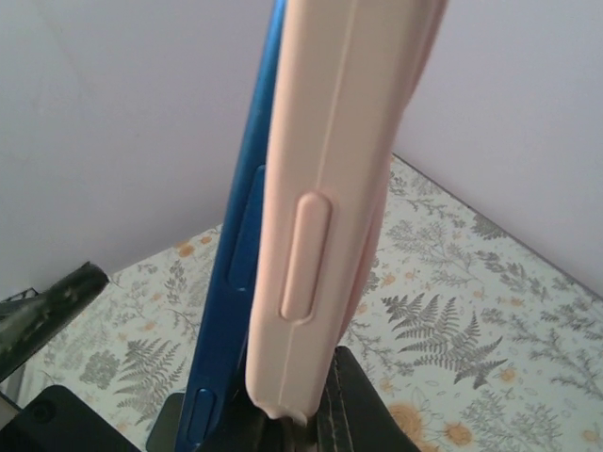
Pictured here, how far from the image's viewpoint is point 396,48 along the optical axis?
0.04 meters

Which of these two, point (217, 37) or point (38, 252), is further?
point (38, 252)

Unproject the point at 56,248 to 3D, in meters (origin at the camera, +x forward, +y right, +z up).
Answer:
(0.727, -0.448, -0.041)

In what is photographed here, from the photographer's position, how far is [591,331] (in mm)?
418

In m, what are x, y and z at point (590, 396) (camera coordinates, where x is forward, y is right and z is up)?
(0.372, 0.267, -0.158)

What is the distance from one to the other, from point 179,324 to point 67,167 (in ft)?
1.08

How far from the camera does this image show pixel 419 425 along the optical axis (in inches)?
15.47

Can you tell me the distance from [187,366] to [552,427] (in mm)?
407

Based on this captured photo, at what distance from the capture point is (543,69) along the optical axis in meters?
0.39

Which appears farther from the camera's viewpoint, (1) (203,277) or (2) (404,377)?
(1) (203,277)

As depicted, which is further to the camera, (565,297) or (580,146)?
(565,297)

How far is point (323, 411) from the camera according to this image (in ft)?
0.22

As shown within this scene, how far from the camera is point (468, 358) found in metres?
0.43

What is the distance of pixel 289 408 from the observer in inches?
2.46

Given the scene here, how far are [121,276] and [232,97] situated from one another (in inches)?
14.62

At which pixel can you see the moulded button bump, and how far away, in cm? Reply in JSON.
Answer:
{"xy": [305, 254], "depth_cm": 4.7}

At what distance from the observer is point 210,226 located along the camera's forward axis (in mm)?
816

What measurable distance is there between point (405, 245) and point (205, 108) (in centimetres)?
40.5
